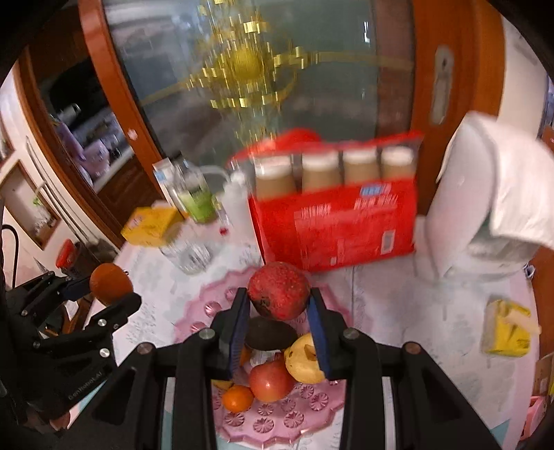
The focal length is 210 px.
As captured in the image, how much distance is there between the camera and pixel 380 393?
0.140 ft

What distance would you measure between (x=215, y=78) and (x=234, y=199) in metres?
0.256

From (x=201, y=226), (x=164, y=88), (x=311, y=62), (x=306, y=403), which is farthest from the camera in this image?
(x=201, y=226)

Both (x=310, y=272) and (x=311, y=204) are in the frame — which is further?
(x=310, y=272)

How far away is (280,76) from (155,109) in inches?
12.43

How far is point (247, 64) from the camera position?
0.283 m

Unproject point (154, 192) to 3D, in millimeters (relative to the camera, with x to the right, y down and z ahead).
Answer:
(-949, -354, 1404)

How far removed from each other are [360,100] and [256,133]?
227 millimetres

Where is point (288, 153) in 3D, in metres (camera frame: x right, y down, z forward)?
(0.015, -0.120, 0.284)

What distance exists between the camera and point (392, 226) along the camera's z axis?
0.310 m

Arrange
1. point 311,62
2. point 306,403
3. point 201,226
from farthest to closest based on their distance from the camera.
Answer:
point 201,226 > point 311,62 > point 306,403

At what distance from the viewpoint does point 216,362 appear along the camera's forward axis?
63mm

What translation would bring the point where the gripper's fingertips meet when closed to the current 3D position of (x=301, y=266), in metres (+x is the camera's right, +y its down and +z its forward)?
(0.038, 0.010, 0.218)

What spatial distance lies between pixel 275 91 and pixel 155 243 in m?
0.448

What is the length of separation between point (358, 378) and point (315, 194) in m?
0.257

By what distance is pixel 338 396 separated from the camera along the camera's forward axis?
0.659 ft

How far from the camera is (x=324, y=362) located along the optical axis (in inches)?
2.64

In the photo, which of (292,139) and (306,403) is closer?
(306,403)

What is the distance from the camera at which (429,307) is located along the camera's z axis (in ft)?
0.967

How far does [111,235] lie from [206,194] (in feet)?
3.477

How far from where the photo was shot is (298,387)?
0.253m

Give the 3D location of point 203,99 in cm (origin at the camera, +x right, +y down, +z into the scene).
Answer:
(-15.9, -29.7, 36.2)

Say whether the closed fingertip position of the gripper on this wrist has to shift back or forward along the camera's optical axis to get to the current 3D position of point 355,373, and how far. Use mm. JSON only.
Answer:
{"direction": "back", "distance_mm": 77}

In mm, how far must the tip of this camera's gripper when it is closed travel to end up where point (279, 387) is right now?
180

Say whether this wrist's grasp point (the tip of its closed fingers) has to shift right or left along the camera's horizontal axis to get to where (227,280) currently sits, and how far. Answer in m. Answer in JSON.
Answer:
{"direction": "left", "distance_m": 0.083}

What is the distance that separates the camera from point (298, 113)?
0.355 meters

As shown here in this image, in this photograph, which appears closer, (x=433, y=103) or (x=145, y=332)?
(x=433, y=103)
